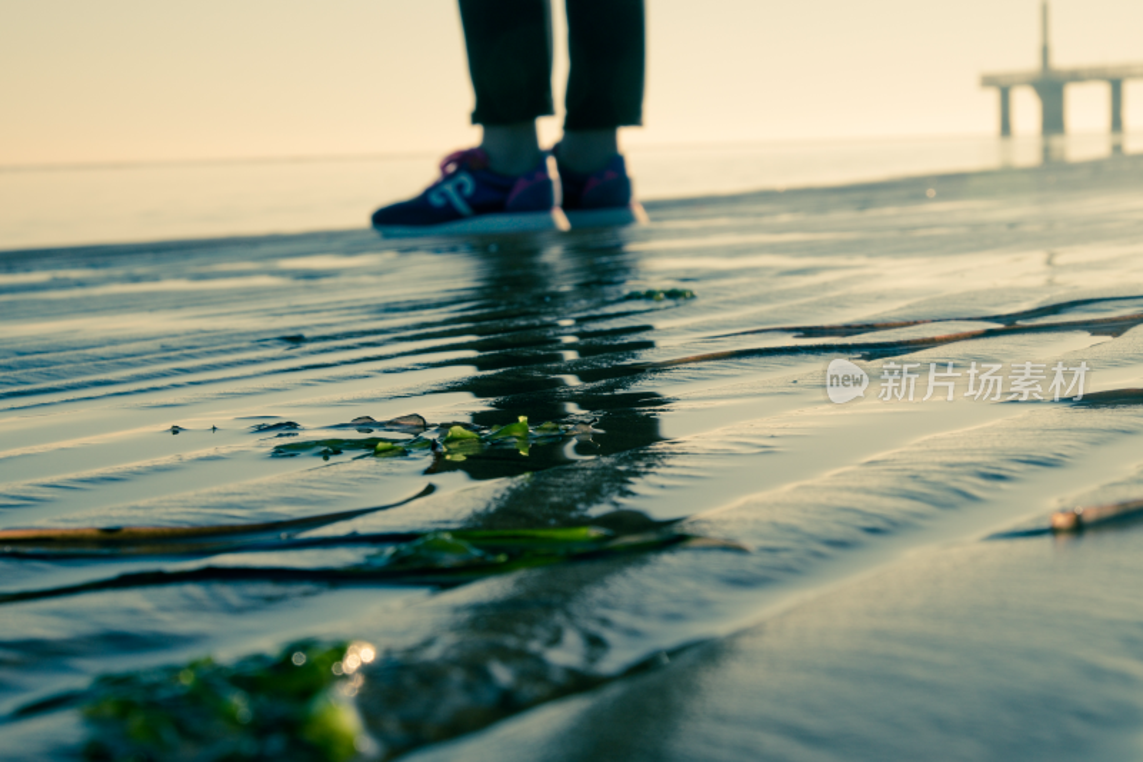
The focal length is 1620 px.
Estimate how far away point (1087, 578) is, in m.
0.81
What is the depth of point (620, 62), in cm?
206.3
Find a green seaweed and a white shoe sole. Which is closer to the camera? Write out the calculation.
Green seaweed: pixel (446, 442), depth ≈ 96.3 cm
White shoe sole: pixel (482, 225), depth ≈ 215.9 cm
Depths: 96.3 < 215.9
Answer: green seaweed
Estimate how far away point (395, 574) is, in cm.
83.2
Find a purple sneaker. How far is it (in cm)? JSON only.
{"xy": [477, 200], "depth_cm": 215.7}
